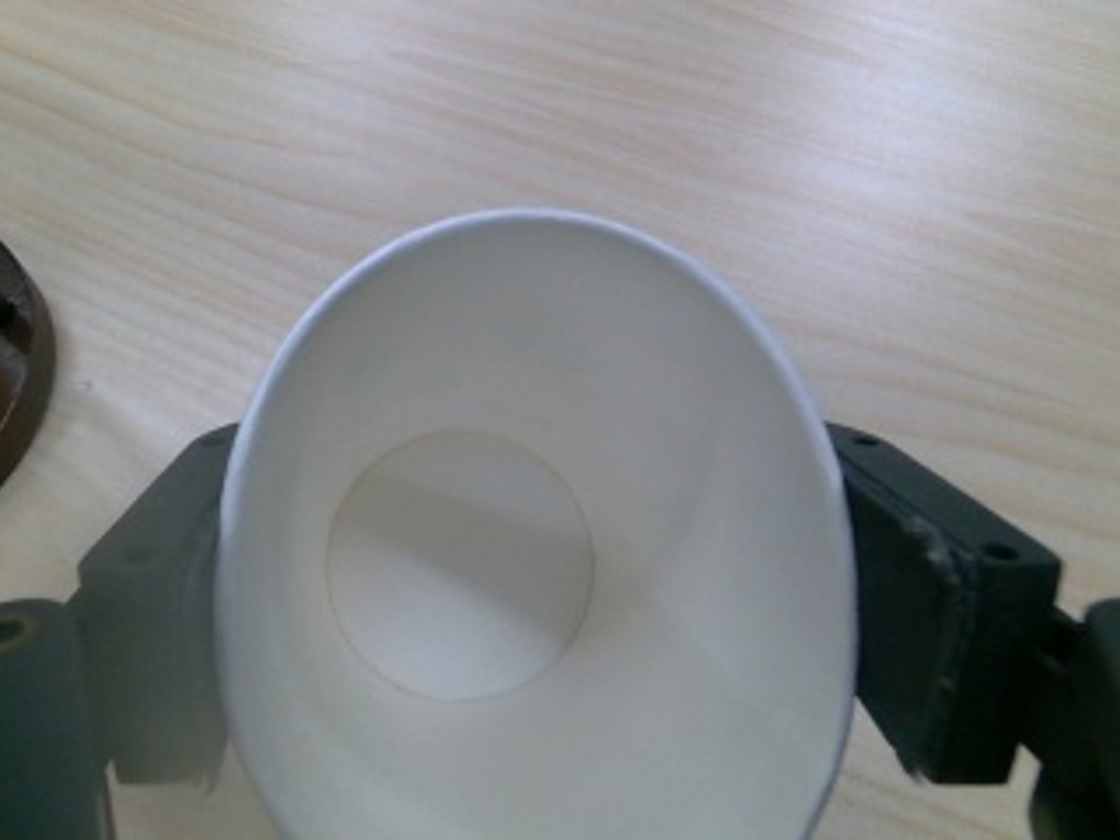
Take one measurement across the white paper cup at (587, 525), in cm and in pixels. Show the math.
Actual size ≈ 6.4 cm
Edges: (222, 525), (845, 525)
Apparent size = 845 − 222 = 623 px
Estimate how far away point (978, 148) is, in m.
0.223
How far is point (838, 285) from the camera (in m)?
0.199
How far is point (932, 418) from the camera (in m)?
0.180
